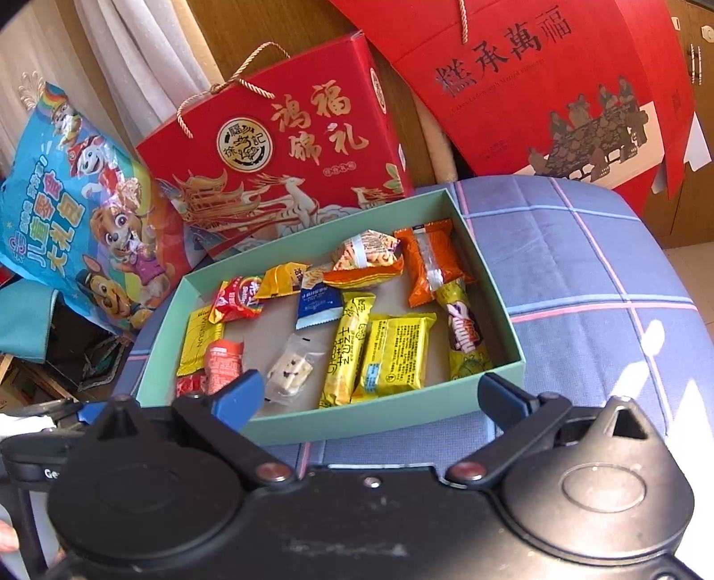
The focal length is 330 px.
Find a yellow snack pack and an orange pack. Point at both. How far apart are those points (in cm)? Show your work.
Yellow snack pack: at (397, 341), depth: about 28.4 cm
Orange pack: at (427, 248), depth: about 35.1 cm
Difference across the image: about 9.7 cm
Depth difference = 35.1 - 28.4 = 6.7 cm
Straight-line distance = sqrt(difference across the image^2 + depth difference^2) = sqrt(9.7^2 + 6.7^2) = 11.8 cm
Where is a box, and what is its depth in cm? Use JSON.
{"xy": [445, 399], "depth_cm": 22.1}
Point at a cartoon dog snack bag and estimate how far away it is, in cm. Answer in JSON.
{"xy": [88, 224], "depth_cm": 42.0}
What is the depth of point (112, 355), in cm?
80.9
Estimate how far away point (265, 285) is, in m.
0.39
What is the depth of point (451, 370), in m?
0.26
